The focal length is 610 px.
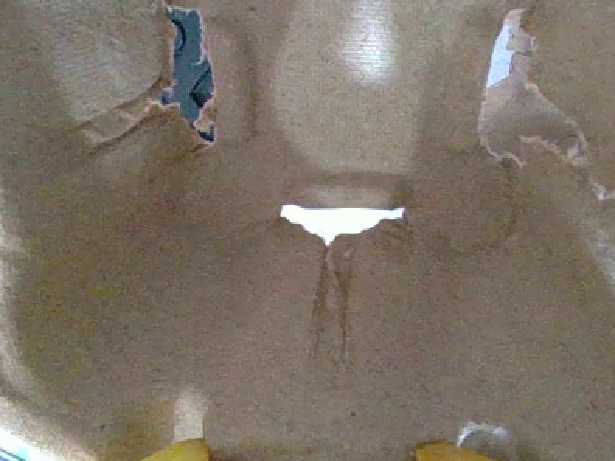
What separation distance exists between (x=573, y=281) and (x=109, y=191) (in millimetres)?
69

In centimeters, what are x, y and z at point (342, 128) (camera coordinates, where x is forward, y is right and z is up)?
(9.8, 0.6, 1.6)

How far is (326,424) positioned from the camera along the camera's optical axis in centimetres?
8.5

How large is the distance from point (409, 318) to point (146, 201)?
0.045 m

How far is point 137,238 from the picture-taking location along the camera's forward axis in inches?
3.77

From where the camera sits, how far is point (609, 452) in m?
0.080

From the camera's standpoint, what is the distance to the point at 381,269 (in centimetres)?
10.0

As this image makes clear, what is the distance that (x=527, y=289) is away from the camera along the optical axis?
92mm

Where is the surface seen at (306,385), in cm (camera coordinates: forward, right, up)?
(9.0, 0.0, -2.3)

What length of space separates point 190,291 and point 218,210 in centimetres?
1.5

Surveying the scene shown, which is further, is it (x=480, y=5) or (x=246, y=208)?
(x=246, y=208)

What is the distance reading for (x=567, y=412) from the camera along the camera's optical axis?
83mm

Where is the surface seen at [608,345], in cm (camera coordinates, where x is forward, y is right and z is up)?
(8.3, 4.1, -1.6)

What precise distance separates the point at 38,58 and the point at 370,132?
0.049 m

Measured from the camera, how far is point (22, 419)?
83mm

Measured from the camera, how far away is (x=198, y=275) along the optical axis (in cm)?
10.0

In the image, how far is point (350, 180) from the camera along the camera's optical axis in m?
0.102

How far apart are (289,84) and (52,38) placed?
35 millimetres

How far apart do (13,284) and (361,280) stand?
0.168 ft
